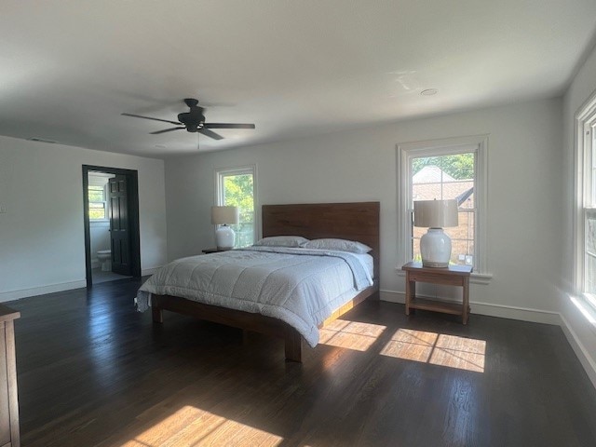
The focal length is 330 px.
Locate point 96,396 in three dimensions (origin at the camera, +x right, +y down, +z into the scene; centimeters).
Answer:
(-131, 112, 214)

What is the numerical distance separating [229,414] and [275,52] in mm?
2383

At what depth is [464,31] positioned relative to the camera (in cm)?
207

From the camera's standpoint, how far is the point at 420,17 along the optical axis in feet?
6.31

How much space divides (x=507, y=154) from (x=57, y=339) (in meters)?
4.94

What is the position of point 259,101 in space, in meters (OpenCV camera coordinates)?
(-0.39, -1.24, 3.35)

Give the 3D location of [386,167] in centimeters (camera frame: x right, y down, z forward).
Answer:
(116, -73, 428)

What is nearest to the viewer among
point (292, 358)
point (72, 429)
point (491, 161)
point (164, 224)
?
point (72, 429)

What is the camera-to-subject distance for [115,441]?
5.59 feet

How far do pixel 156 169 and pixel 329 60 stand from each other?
5.16m

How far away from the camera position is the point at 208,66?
8.27 ft

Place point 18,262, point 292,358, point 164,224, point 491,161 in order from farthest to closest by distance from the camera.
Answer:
point 164,224
point 18,262
point 491,161
point 292,358

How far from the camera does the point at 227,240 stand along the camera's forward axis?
17.9 ft

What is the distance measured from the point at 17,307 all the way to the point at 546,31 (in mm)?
6134

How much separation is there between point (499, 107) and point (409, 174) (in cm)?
117

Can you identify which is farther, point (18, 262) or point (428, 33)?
point (18, 262)

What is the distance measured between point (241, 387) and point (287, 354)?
1.64 ft

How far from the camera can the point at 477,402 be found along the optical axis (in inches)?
79.1

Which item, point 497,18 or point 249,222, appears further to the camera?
point 249,222

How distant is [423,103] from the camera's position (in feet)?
11.3

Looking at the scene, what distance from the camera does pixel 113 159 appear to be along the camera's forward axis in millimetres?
5855

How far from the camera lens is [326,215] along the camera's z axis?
4684mm

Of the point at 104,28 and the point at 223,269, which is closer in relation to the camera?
the point at 104,28
